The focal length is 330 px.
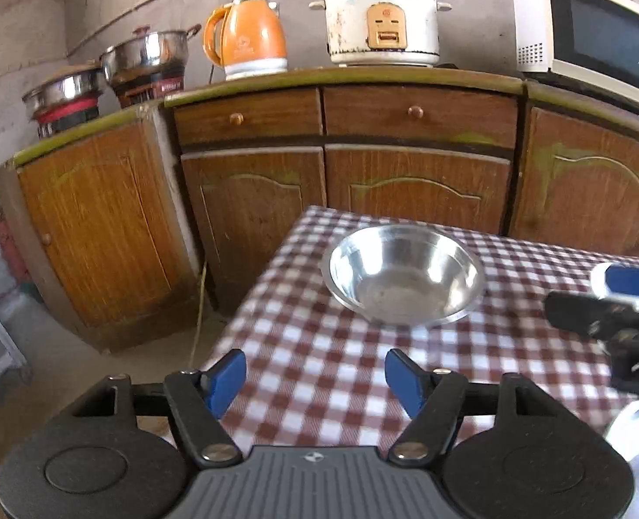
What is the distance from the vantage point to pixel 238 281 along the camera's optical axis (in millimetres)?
914

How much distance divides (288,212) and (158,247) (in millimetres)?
388

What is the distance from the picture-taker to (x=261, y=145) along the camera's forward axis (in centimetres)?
67.1

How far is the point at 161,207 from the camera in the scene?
771 millimetres

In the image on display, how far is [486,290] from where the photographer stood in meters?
0.355

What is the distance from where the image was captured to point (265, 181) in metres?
0.706

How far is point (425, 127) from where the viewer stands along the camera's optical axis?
0.546 m

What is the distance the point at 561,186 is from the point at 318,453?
0.660m

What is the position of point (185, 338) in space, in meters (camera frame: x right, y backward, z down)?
(-0.427, -0.946, 0.245)

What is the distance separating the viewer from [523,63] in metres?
0.615

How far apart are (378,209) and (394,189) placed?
2.20 inches

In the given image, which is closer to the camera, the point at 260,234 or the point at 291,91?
the point at 291,91

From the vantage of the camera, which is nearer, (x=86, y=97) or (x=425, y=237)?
(x=425, y=237)

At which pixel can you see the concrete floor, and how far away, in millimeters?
[77, 377], 799 millimeters

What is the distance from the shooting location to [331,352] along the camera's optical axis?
29.7 centimetres

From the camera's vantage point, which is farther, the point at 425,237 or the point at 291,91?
the point at 291,91

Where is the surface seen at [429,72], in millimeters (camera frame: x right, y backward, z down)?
(194, -486, -335)

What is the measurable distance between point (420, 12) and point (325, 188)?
0.463m
